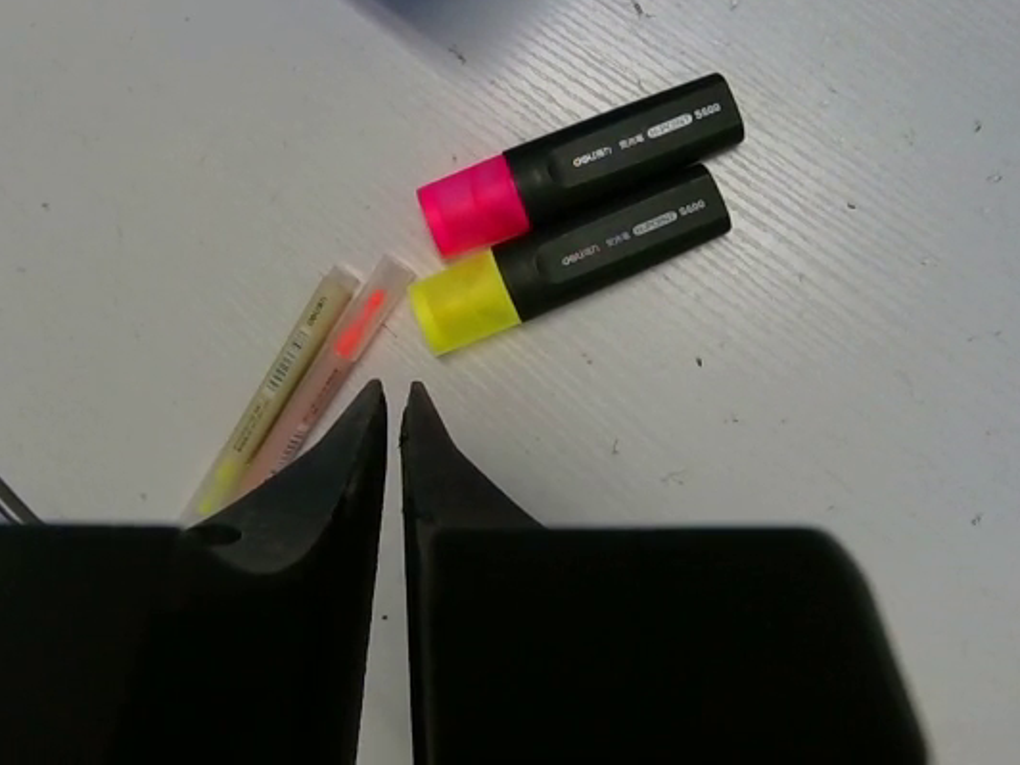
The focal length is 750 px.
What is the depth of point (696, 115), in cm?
23.2
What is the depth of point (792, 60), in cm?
23.7
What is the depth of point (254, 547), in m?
0.074
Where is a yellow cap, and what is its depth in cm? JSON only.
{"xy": [461, 305], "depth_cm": 24.6}
